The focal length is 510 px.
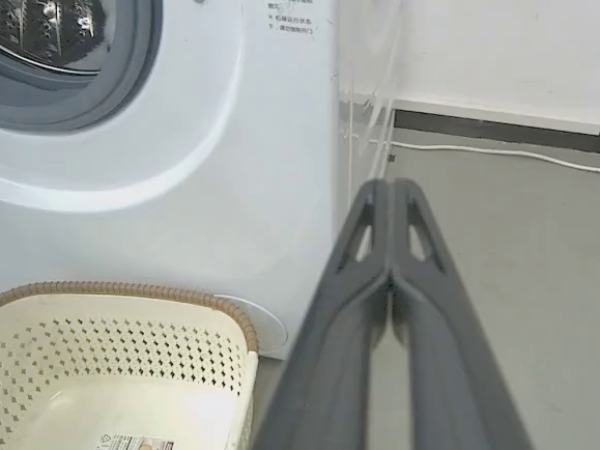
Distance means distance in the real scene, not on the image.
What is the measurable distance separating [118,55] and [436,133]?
0.675 metres

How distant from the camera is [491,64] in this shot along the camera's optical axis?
2.683 ft

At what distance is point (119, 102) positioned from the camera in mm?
432

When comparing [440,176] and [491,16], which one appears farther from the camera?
[440,176]

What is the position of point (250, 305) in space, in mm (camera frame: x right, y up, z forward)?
(-50, -82, 556)

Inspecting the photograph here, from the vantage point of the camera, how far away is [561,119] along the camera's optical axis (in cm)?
84.2

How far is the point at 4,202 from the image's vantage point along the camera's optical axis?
1.795 ft

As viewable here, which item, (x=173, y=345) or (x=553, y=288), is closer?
(x=173, y=345)

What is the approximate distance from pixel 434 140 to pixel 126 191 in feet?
2.013

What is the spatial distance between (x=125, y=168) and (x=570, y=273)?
24.14 inches

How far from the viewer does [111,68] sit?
1.340 ft

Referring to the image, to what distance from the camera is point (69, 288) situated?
56.9 centimetres

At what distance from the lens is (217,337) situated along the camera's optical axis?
57.1 centimetres

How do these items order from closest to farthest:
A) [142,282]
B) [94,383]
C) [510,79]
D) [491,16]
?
[142,282] → [94,383] → [491,16] → [510,79]

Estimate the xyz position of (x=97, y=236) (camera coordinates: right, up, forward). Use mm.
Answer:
(-199, -9, 543)

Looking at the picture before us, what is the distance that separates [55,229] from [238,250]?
199 millimetres

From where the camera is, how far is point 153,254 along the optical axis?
538 mm
